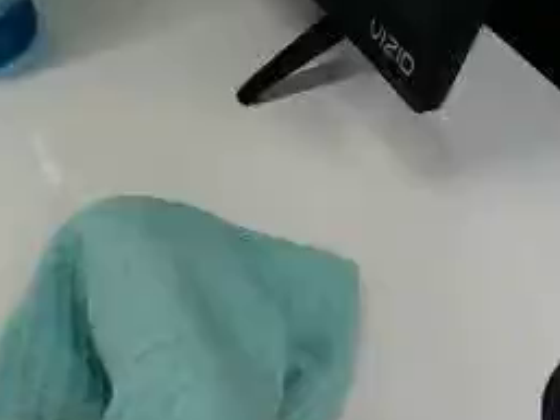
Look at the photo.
- the spot at pixel <147, 168> depth from viewpoint: 28 centimeters
- more remote of the spot at pixel <203, 175> and the spot at pixel <155, 25>: the spot at pixel <155, 25>
- depth to the spot at pixel <458, 144>: 31 centimeters
